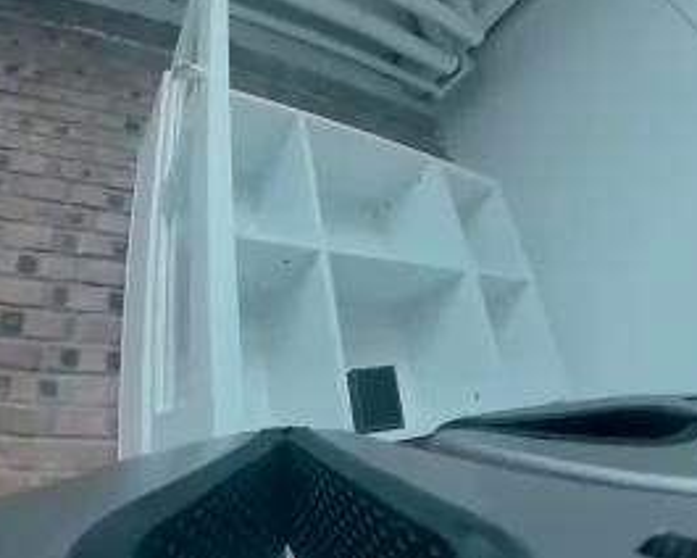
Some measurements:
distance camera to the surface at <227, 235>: 22.8 centimeters
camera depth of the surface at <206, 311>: 21.3 centimeters
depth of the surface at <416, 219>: 102.3 centimeters
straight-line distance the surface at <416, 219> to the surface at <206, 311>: 86.7 centimeters
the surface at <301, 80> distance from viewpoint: 131.3 centimeters
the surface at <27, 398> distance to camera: 53.6 centimeters
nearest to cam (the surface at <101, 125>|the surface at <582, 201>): the surface at <101, 125>
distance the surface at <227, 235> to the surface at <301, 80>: 128.9 centimeters
